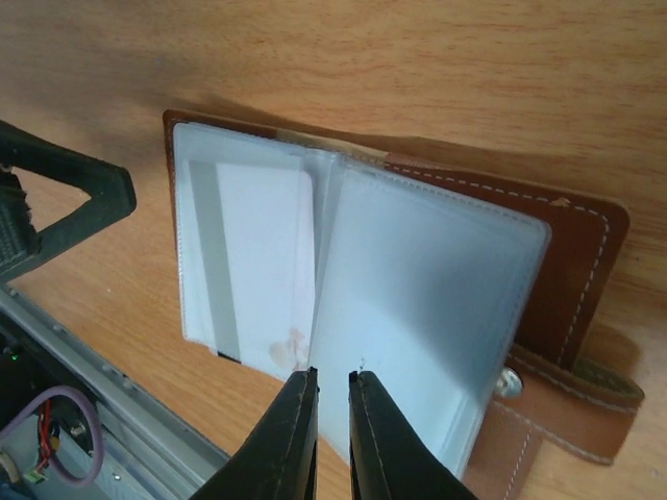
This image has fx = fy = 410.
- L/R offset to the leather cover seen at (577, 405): Right: 5.6cm
